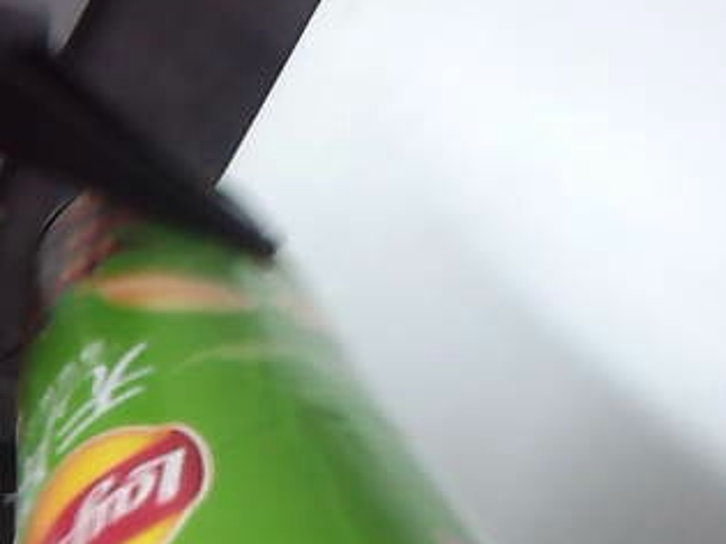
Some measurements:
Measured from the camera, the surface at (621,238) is 0.337 m away.
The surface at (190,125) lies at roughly 2.654 m from the camera.
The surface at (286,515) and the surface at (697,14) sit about 0.278 m from each other.
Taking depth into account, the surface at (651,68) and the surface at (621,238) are 0.063 m apart.
